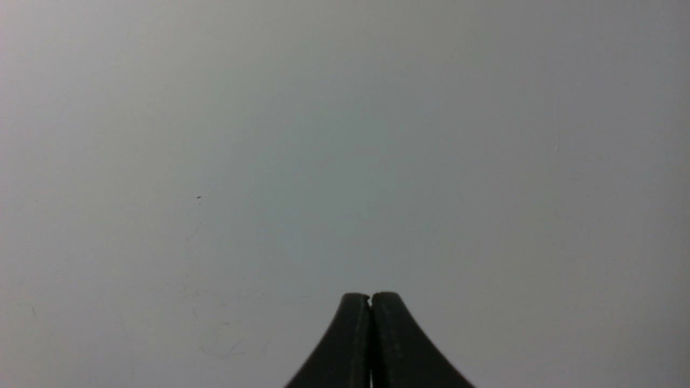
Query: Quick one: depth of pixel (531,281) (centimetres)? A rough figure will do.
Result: Approx. 63 centimetres
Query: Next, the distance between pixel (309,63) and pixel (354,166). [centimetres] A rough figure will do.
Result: Approx. 14 centimetres
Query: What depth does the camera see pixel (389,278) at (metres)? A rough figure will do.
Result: Approx. 0.63 metres
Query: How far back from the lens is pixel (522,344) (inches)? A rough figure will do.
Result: Approx. 25 inches
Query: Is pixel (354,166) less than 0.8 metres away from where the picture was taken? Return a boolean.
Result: True
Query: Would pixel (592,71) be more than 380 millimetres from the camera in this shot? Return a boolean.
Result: True
